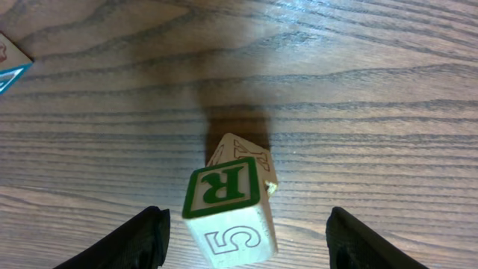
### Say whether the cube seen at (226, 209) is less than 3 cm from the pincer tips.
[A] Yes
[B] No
[A]

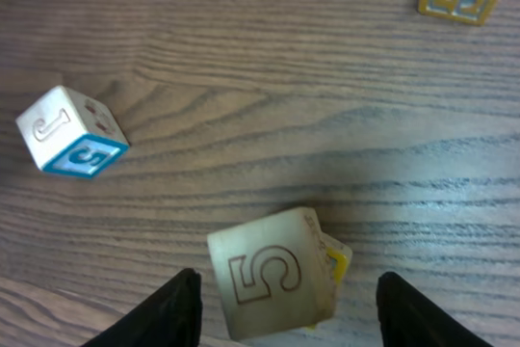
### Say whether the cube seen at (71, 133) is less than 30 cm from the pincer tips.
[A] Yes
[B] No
[A]

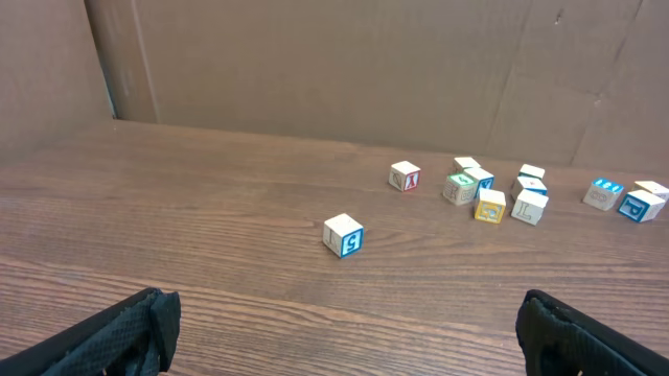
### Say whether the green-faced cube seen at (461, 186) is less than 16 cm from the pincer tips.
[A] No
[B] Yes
[A]

